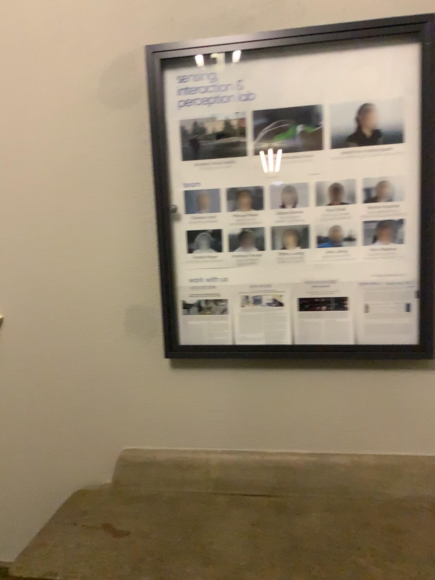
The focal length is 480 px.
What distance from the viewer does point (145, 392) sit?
6.26 ft

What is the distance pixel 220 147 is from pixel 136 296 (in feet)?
2.12

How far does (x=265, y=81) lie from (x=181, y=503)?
1547 mm

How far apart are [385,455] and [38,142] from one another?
5.77 ft

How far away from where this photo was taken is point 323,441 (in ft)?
5.94

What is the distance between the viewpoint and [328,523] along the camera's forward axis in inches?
63.2

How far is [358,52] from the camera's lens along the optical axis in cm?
162

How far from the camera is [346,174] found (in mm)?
1670

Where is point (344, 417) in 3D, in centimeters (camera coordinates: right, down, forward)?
(48, 50, 178)

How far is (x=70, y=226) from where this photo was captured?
188 centimetres

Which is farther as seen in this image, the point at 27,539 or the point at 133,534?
the point at 27,539

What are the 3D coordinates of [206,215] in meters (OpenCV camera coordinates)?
(-0.04, -0.25, 1.77)

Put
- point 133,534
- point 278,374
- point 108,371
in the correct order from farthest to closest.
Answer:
point 108,371, point 278,374, point 133,534

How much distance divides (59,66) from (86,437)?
1.46m

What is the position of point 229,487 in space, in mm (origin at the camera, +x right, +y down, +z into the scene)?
(47, 772, 1820)

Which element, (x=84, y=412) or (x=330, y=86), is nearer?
(x=330, y=86)

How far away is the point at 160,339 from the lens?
1.86m

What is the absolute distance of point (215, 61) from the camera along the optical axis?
5.54 feet

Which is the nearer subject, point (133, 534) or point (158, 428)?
point (133, 534)

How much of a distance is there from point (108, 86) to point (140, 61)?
0.15 m

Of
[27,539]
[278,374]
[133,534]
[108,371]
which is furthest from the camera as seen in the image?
[27,539]

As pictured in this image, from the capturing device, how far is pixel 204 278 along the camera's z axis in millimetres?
1808

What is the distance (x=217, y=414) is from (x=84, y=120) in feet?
4.06
